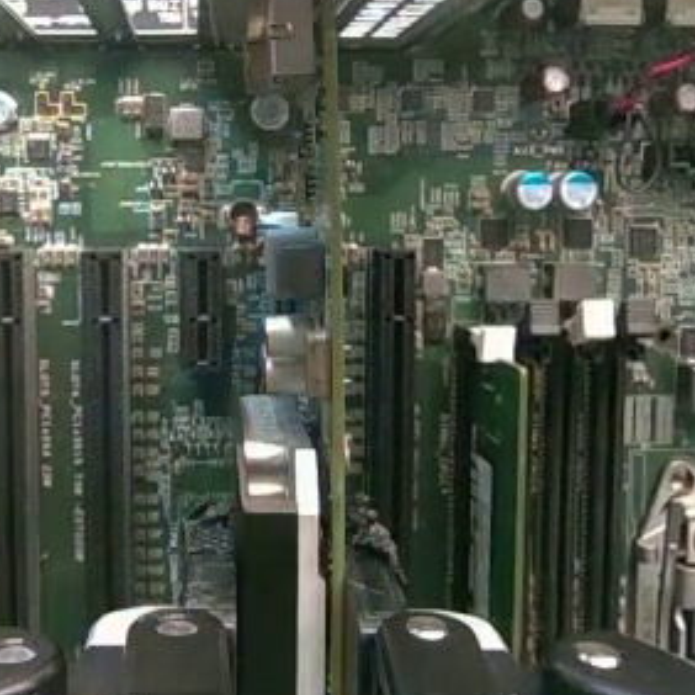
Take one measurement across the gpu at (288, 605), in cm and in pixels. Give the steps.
Real size ≈ 1.1 cm
Endpoints: (237, 605), (324, 605)
Size in pixels = 324 - 237 = 87 px
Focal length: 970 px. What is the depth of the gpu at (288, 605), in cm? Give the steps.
Depth = focal length * real size / size in pixels = 970 * 1.1 / 87 = 12.3 cm
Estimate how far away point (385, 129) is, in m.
0.211
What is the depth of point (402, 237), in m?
0.213
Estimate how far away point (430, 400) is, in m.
0.214
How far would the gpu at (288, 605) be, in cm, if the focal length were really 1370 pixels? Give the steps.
Depth = focal length * real size / size in pixels = 1370 * 1.1 / 87 = 17.3 cm
